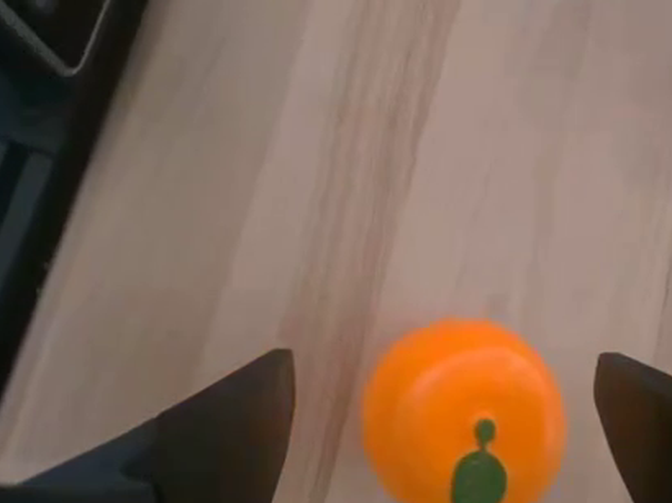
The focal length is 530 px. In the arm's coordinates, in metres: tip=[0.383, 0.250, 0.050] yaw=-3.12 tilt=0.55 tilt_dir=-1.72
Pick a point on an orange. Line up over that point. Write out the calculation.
Orange: at (463, 420)
Spot straight below the gripper: (443, 379)
Gap right in the picture: about 0.005 m
Gap up in the picture: about -0.008 m
Picture right, in the arm's axes = (cos(yaw), sin(yaw)) = (cos(-3.12), sin(-3.12)) = (-1.000, -0.022)
Picture up, in the arm's axes = (-sin(yaw), cos(yaw)) = (0.022, -1.000)
Move = gap right * picture right + gap up * picture up = 0.005 * (-1.000, -0.022) + (-0.008) * (0.022, -1.000) = (-0.005, 0.008) m
Target = tip + move = (0.383, 0.250) + (-0.005, 0.008) = (0.378, 0.258) m
Distance to move = sqrt((-0.005)^2 + 0.008^2) = 0.009 m
Lined up to begin with (within 0.02 m)? 0.009 < 0.02, so yes
